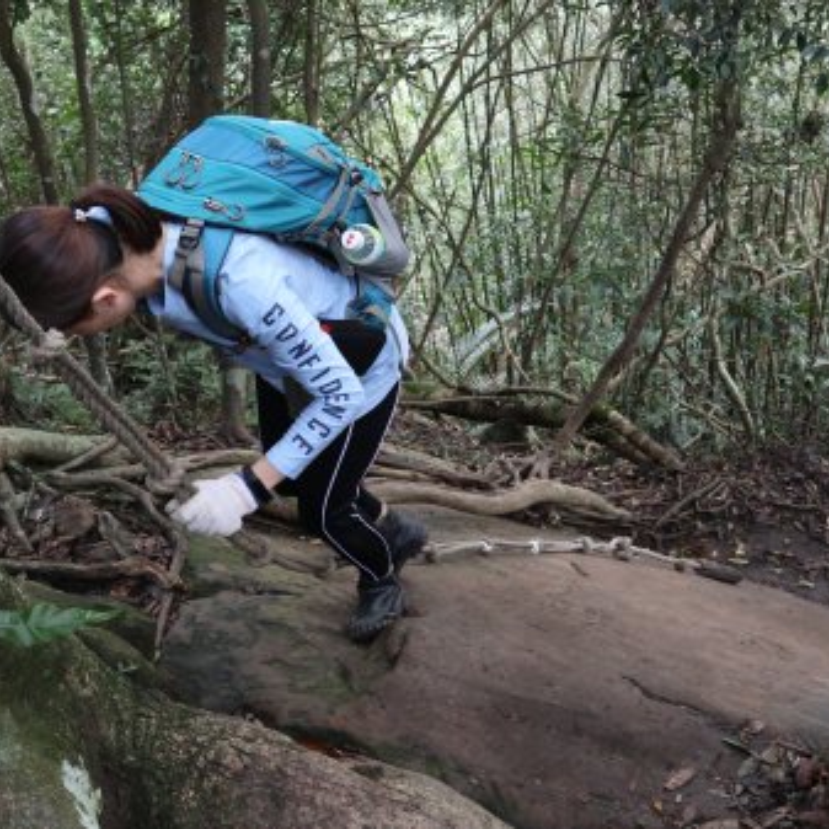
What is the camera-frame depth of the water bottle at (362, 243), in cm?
263.3
